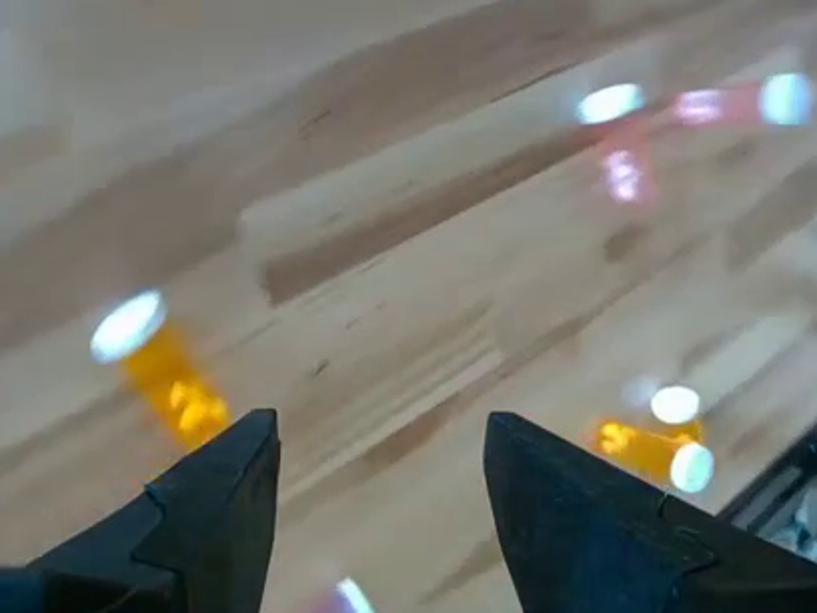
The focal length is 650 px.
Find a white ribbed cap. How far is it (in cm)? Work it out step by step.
Pixel: (785, 101)
Edges: (786, 73), (786, 125)
Span in the image = 125 - 73 = 52 px
Real span: about 3.5 cm
Distance from the camera = focal length * real span / span in the image = 650 * 3.5 / 52 = 43.8 cm
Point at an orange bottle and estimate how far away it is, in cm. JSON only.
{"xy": [137, 341], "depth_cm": 26.3}
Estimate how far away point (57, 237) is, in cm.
24.5
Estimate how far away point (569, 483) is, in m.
0.077
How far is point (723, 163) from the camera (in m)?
0.423
